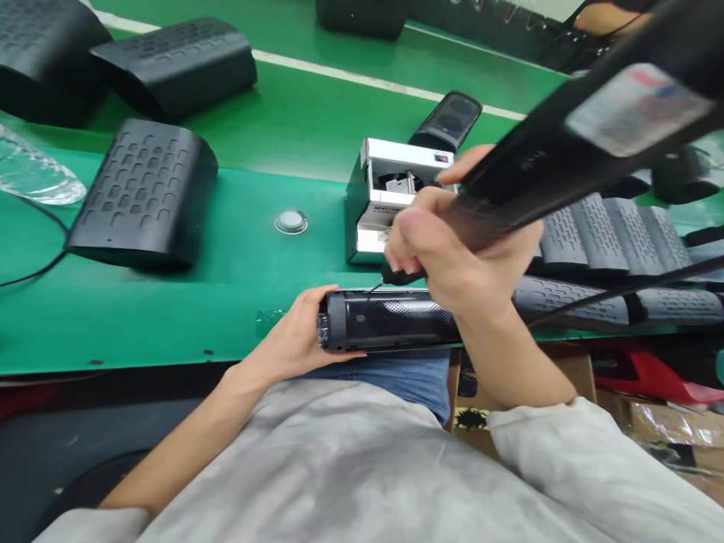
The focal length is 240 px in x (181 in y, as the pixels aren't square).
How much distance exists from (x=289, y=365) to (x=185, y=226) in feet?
0.87

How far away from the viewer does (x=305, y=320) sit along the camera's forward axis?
0.27 m

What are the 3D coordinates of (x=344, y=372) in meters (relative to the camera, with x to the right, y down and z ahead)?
(-0.034, 0.267, 0.476)

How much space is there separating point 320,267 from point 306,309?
0.372 ft

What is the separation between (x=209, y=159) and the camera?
0.34 meters

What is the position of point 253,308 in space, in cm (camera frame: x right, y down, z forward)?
(-14.9, 6.8, 33.0)

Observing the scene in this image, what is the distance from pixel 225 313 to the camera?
32.0cm

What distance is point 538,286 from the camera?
1.140 ft

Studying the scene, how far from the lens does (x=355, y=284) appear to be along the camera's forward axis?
369 mm

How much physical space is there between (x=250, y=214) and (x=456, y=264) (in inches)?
14.19

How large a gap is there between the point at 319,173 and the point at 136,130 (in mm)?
254

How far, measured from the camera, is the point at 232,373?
0.898ft

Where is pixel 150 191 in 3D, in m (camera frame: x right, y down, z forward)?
(-0.228, -0.115, 0.258)

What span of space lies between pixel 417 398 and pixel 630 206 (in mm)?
678

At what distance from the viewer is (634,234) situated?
450 millimetres

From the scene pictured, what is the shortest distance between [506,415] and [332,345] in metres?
0.23

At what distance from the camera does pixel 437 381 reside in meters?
0.49

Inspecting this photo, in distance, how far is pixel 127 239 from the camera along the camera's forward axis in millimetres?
243
